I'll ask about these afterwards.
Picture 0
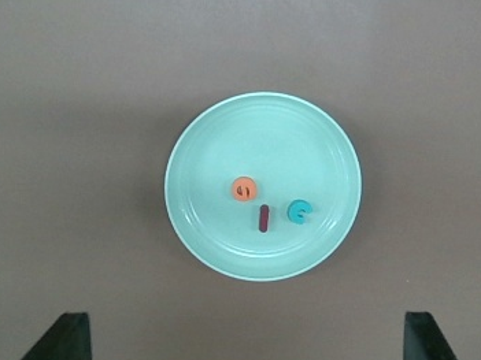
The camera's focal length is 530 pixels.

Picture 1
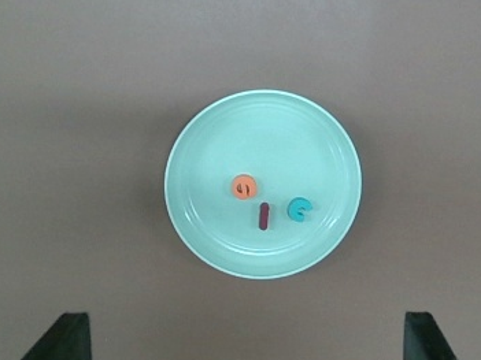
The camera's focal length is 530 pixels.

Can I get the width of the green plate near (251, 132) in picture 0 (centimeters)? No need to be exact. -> 20
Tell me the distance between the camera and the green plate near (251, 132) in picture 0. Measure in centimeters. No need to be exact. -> 54
